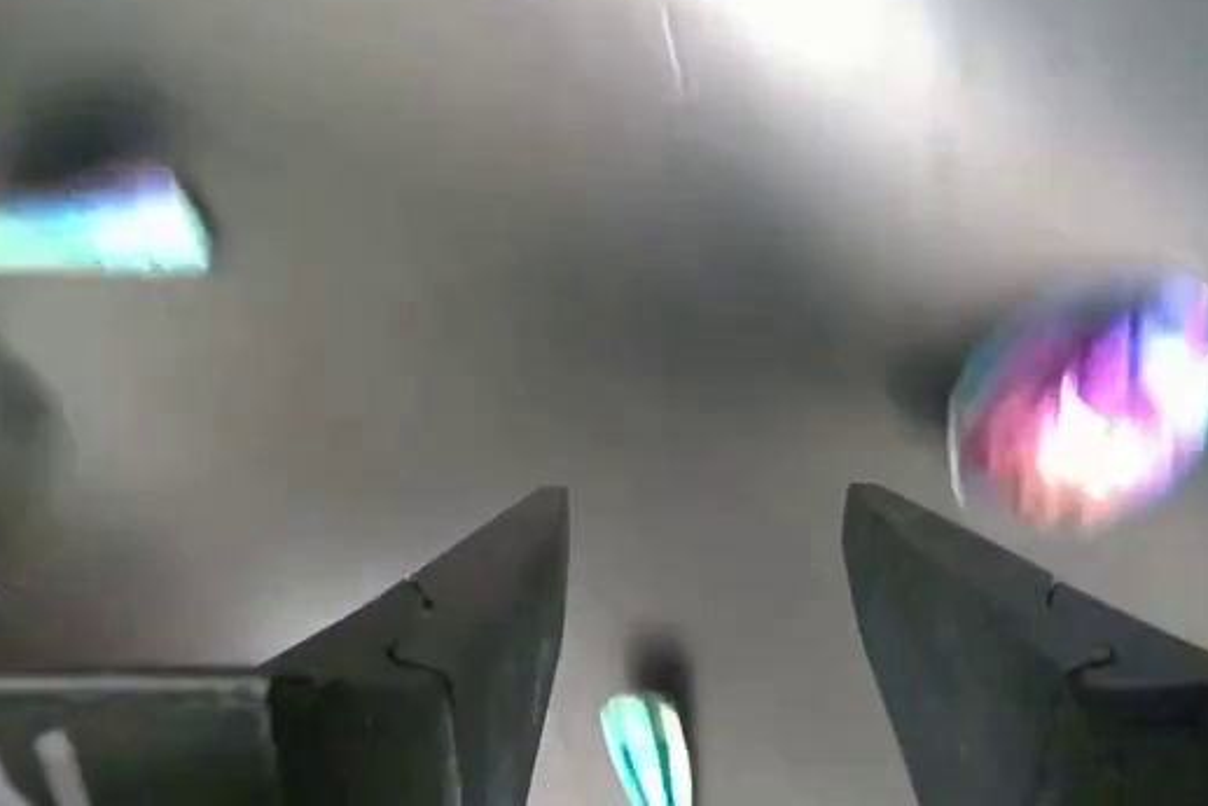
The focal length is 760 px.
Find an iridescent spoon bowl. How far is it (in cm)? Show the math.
Location: (1087, 414)
Opposite edges: (1142, 283), (1182, 473)
Apparent span = sqrt((1182 - 1142)**2 + (473 - 283)**2) = 194 px
True span ~ 4.4 cm
Distance = focal length * true span / apparent span = 760 * 4.4 / 194 = 17.2 cm
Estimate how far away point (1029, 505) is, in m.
0.17
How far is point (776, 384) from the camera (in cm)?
17.9
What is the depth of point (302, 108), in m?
0.18
